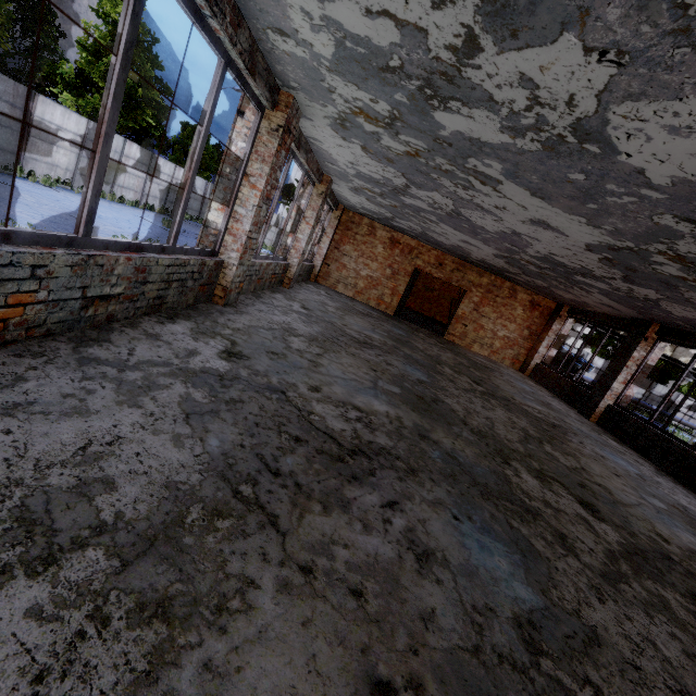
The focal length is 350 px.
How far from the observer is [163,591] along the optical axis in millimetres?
1421

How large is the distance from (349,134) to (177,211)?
3.00 m

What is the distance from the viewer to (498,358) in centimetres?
1514

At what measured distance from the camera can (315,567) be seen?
1820mm

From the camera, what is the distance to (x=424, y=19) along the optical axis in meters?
2.44

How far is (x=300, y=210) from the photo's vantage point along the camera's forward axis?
31.0 ft

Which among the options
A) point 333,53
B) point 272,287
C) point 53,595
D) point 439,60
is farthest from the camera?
point 272,287

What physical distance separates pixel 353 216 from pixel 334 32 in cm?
1148

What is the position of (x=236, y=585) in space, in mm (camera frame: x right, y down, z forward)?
(-500, 1067, 1562)

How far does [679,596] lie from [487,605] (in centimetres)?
240

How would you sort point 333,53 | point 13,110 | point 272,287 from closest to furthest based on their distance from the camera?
1. point 333,53
2. point 272,287
3. point 13,110

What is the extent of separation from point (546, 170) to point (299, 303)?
231 inches

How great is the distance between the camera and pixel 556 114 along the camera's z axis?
2836 millimetres

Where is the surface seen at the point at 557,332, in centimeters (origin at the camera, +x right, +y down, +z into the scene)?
(851, -64, 1414)

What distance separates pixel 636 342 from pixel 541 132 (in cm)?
935

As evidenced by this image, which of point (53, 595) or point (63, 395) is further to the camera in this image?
point (63, 395)

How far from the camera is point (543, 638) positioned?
2.00 metres

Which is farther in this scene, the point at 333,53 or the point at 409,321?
the point at 409,321

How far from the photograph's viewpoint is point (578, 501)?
13.5 feet

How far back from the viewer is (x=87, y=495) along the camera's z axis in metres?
1.67

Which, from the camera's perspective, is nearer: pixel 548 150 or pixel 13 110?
pixel 548 150

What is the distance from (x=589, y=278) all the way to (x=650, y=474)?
13.9 feet

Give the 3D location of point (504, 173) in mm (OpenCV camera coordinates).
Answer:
(1957, -2188, 4363)
